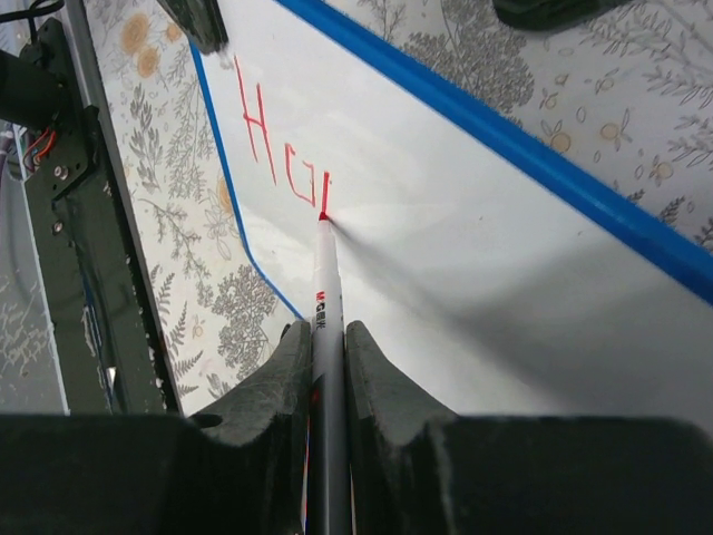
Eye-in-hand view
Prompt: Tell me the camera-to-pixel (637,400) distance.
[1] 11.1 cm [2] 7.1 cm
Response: 1

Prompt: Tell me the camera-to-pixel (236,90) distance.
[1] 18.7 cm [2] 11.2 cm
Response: 1

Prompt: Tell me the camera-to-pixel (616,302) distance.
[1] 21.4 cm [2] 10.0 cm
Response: 2

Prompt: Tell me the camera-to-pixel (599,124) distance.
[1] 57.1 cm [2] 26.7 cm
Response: 2

